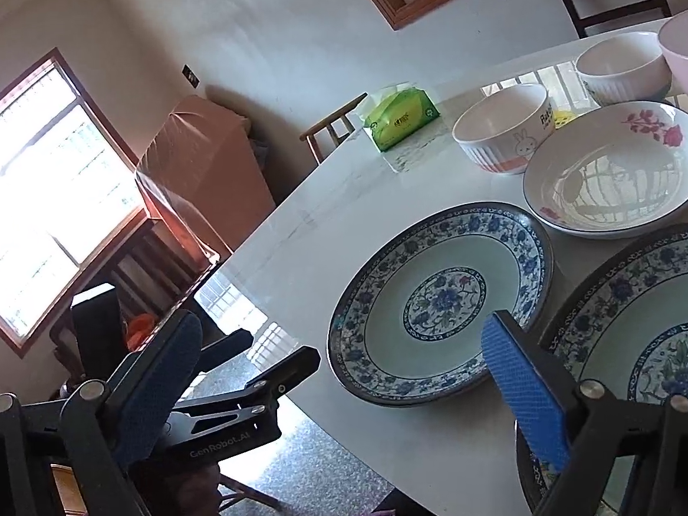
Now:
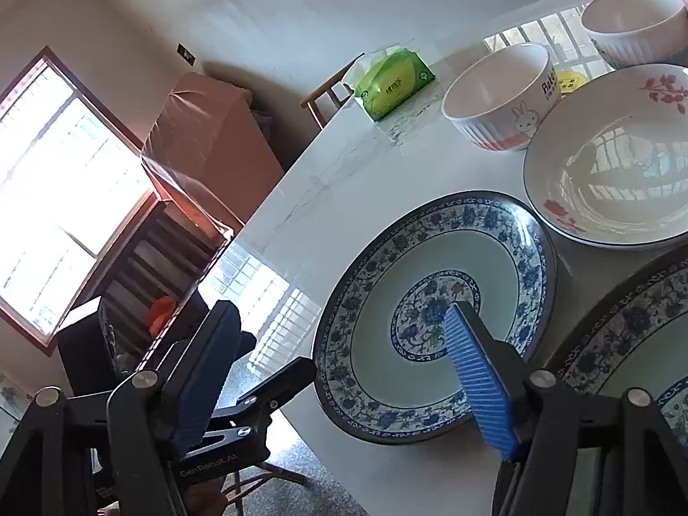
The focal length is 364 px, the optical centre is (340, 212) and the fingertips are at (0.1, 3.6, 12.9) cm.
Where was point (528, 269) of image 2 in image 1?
[528, 260]
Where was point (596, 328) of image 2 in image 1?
[588, 295]
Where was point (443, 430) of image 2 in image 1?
[458, 389]
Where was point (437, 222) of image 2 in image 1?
[445, 229]
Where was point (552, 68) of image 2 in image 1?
[549, 104]
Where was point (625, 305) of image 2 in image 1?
[611, 278]
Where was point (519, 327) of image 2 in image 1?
[522, 303]
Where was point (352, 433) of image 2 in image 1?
[371, 401]
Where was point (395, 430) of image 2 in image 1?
[415, 394]
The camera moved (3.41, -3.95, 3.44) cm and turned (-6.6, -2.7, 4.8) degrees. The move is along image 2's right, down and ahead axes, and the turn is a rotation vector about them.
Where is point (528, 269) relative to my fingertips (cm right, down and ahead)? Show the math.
In image 1: (528, 260)
Lens distortion: significant, but it mostly cancels in the depth
With the camera's turn undone = (528, 260) rotated by (6.6, 2.7, -4.8) degrees = (551, 202)
Shift in y = 202 − 269 = -67 px
Pixels from centre = 202 − 212 = -10 px
Depth = (focal length × move down − pixels from centre × move ahead) / shift = (364 × (-3.95) − (-10) × 3.44) / (-67) = (-1437.8 − (-34.4)) / (-67) = -1403.4 / (-67) = 20.9 cm
Right of the camera ≈ 12.0 cm
Down from the camera ≈ 3.7 cm
Offset = (right, down, depth) − fingertips = (12.0, 3.7, 20.9) − (0.1, 3.6, 12.9) = (11.9, 0.1, 8.0) cm
Would the fingertips close on that exact spot? no
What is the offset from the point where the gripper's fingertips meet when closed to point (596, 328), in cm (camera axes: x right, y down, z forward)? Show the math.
In image 1: (588, 295)
Lens distortion: too large to triangulate
Depth ≈ 13.7 cm
Right of the camera ≈ 12.4 cm
Down from the camera ≈ 5.6 cm
Offset = (right, down, depth) − fingertips = (12.4, 5.6, 13.7) − (0.1, 3.6, 12.9) = (12.3, 2.0, 0.8) cm
Would the fingertips close on that exact spot? no
